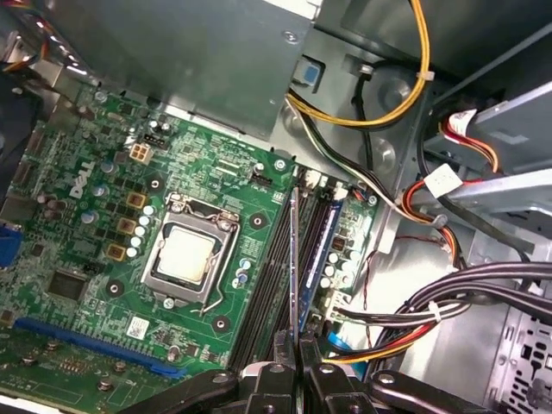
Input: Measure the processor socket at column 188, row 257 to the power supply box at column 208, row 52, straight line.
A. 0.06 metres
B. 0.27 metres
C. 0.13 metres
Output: C
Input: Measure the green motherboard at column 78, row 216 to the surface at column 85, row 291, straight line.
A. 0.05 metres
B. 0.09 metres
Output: A
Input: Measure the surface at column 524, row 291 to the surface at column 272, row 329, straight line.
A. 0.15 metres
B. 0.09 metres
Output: A
